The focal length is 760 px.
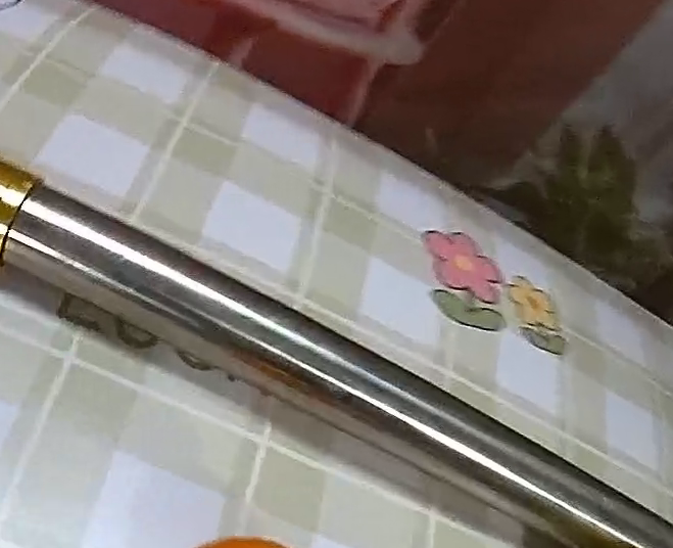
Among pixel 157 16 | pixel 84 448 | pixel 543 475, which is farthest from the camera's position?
pixel 157 16

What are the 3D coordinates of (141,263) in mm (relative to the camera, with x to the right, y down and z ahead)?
(-55, -4, 214)

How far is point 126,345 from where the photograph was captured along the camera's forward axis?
22.3 cm

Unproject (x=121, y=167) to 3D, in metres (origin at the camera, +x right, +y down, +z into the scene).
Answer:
(-0.075, -0.039, 0.264)

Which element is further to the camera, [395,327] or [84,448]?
[395,327]

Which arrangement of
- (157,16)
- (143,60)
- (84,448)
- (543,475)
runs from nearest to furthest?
(84,448) < (543,475) < (143,60) < (157,16)

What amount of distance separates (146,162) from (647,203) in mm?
424

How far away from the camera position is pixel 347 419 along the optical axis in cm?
23.2

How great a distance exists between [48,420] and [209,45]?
35.5 cm

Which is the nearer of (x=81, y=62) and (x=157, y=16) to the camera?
(x=81, y=62)

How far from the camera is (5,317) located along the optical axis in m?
0.208

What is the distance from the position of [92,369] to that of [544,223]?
0.449 metres

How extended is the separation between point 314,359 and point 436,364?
73mm

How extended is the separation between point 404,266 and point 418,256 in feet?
0.040

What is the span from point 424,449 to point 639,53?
0.359m

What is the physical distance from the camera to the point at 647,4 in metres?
0.444

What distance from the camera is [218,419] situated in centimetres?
22.4

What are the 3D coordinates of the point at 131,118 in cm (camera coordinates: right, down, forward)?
(-7.6, -6.1, 28.3)

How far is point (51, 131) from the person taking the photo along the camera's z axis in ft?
0.848

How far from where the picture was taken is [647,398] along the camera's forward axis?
1.133 ft

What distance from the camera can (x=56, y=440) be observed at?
0.195 meters

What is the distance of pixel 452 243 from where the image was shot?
33.4 cm

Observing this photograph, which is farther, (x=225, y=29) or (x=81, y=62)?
(x=225, y=29)
